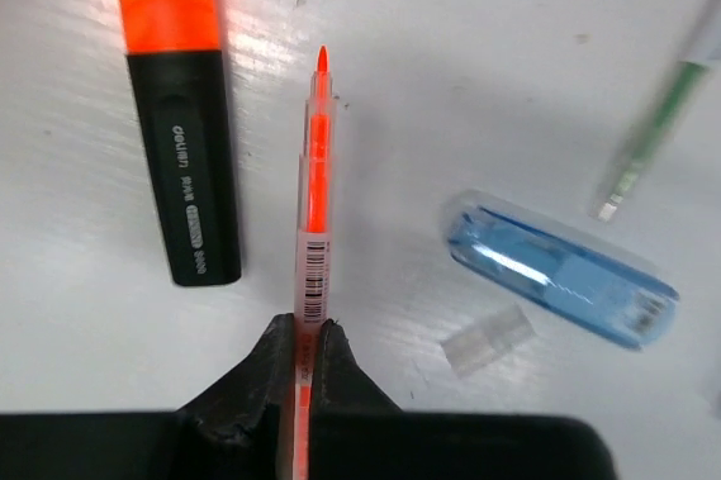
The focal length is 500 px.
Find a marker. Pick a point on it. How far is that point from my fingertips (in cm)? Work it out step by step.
Where the fingertips would meet: at (309, 332), depth ≈ 14.9 cm
Marker: at (167, 3), depth ≈ 13.5 cm
Ahead = object depth − fingertip depth = 13.5 − 14.9 = -1.4 cm
Right of the fingertips ≈ -3.8 cm
Down from the fingertips ≈ -9.2 cm
Distance = √(ahead² + right² + down²) = √((-1.4)² + (-3.8)² + (-9.2)²) = 10.1 cm
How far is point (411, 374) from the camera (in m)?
0.192
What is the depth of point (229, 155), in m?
0.156
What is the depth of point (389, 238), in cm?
17.4
